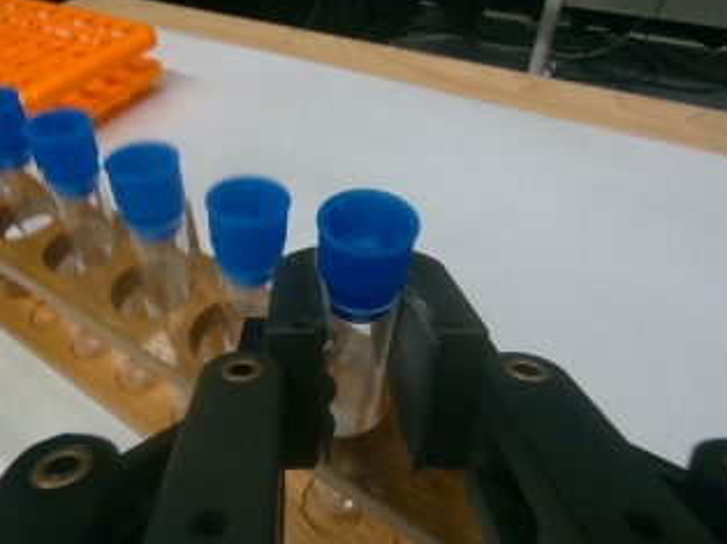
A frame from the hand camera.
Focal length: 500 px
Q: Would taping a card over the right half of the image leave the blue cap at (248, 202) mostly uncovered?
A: Yes.
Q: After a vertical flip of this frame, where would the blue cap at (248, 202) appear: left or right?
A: Left.
